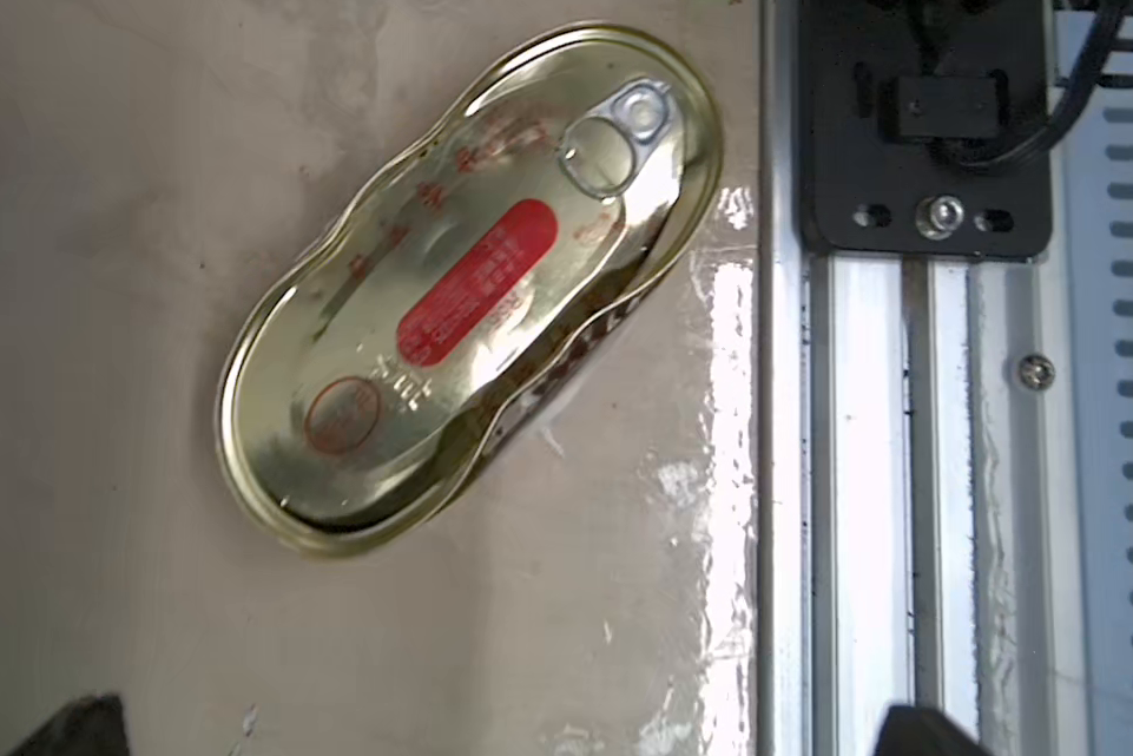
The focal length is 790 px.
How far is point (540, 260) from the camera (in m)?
0.193
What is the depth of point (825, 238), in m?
0.228
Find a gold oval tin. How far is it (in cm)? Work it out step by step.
Location: (516, 230)
Edges: (248, 512), (680, 56)
Span in pixels = √((680 − 248)² + (512 − 56)²) = 628 px
Real span ≈ 14.6 cm
Depth = focal length × real span ÷ span in pixels = 790 × 14.6 ÷ 628 = 18.4 cm
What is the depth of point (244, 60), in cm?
23.4
